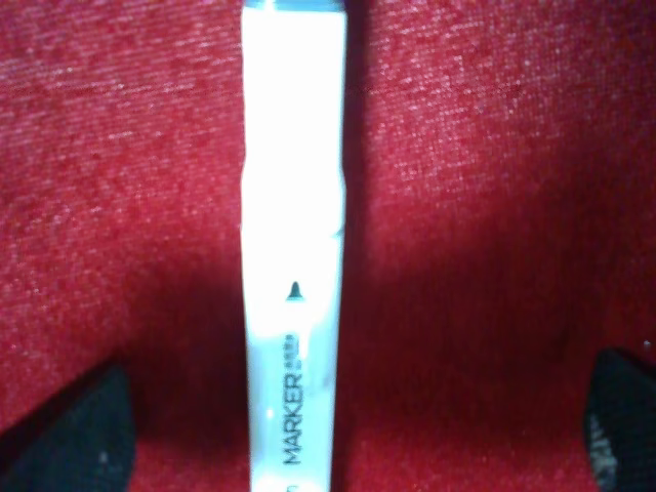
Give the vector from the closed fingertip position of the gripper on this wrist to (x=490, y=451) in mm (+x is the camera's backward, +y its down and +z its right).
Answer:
(-12, 13, 30)

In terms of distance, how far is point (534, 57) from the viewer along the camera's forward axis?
98 millimetres

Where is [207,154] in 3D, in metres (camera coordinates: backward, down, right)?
(-0.101, -0.016, -0.020)

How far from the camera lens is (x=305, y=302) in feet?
0.318

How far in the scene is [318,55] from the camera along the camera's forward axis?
82mm

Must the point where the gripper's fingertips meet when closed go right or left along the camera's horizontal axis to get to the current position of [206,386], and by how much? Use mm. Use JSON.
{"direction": "left", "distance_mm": 28}

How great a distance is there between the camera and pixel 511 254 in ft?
0.373

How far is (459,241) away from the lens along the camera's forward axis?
4.40 inches

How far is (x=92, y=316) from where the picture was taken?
113 millimetres

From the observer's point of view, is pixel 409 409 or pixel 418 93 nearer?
pixel 418 93

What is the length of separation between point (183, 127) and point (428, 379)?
2.68 inches

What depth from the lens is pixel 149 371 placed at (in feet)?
0.393

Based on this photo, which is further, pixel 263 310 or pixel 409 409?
pixel 409 409

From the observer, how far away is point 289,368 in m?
0.102

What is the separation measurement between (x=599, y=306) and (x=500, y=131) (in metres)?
0.042

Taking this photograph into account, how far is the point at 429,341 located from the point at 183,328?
0.154ft

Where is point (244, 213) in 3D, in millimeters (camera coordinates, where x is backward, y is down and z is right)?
(-93, -5, -13)

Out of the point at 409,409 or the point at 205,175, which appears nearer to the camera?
the point at 205,175

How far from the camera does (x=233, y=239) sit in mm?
109

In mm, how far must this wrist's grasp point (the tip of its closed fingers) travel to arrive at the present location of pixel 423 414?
17

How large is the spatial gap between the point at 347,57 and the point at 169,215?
1.55 inches

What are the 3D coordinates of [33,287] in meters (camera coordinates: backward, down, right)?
(-0.110, 0.007, -0.053)

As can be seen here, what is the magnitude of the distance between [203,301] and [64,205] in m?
0.029

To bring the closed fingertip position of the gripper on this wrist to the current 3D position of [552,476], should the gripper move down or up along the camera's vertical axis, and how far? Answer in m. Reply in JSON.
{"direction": "down", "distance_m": 0.020}
